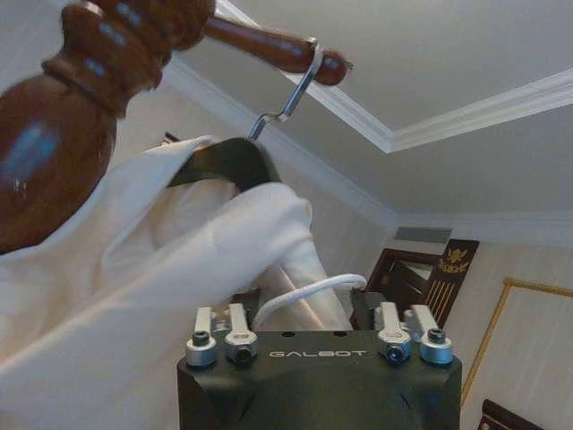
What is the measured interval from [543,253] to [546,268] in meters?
0.117

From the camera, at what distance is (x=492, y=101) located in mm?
1902

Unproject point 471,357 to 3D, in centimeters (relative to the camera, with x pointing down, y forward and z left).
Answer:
(93.6, 238.3, -124.3)

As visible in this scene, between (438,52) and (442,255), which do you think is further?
(442,255)

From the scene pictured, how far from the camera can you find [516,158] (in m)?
2.062

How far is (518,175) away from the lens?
2.205m

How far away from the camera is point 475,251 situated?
9.226 feet

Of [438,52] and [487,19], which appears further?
[438,52]

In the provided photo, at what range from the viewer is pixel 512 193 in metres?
2.418

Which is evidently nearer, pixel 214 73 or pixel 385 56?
pixel 385 56

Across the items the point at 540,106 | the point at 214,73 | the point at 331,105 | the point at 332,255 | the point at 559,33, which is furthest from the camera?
the point at 332,255

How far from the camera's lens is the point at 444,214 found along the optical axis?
10.775ft

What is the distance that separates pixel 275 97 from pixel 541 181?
1.949 m

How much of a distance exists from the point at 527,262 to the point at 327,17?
2.059m

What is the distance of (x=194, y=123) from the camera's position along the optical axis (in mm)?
3187

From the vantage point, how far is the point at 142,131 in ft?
9.940

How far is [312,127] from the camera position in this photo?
300.4 cm

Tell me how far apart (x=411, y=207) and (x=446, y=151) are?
123.6 centimetres

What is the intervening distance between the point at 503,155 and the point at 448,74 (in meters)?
0.616

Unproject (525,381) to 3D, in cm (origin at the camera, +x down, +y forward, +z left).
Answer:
(93.5, 203.5, -137.9)

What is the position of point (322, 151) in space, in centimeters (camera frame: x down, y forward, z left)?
(-65.1, 336.9, -32.7)

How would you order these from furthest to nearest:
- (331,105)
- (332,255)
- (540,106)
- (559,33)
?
(332,255) > (331,105) > (540,106) > (559,33)

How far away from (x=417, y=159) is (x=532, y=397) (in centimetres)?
164.2
